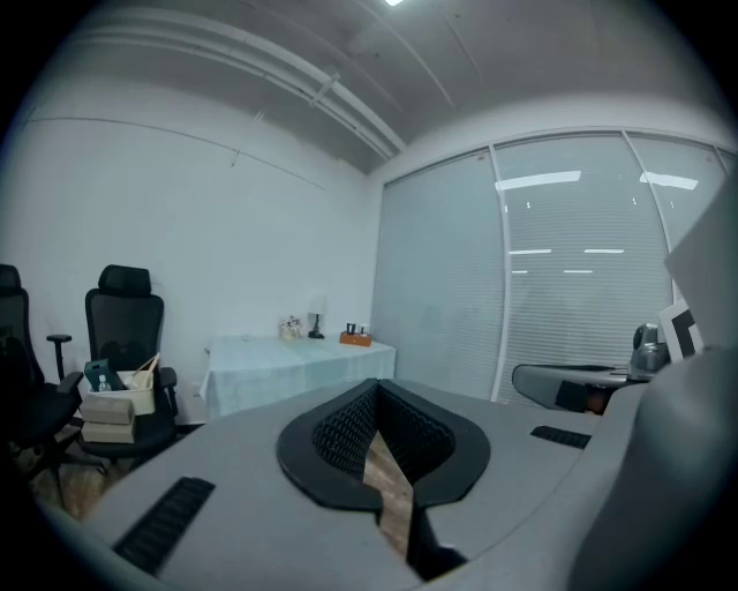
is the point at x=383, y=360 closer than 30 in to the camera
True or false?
false
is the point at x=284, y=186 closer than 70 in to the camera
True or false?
true
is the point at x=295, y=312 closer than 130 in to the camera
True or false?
true
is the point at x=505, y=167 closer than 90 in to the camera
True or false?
true
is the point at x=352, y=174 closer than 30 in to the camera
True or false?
false
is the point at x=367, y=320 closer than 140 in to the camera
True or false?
true
